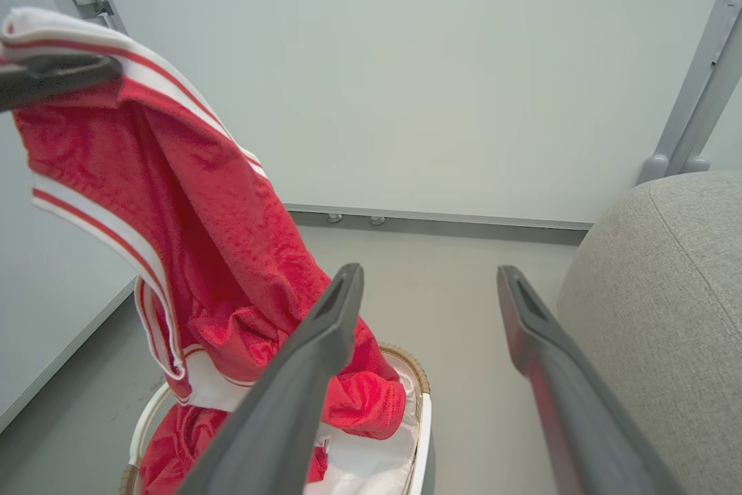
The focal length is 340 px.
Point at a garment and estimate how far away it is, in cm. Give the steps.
Pixel: (147, 176)
Edges: (91, 233), (228, 133)
Span in the image = sqrt((228 - 91)**2 + (233 - 133)**2) = 170 px
Real span ~ 8.0 cm
Distance from the camera = focal length * real span / span in the image = 340 * 8.0 / 170 = 16.0 cm
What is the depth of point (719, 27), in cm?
45.4
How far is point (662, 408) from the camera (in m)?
0.235
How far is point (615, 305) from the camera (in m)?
0.314
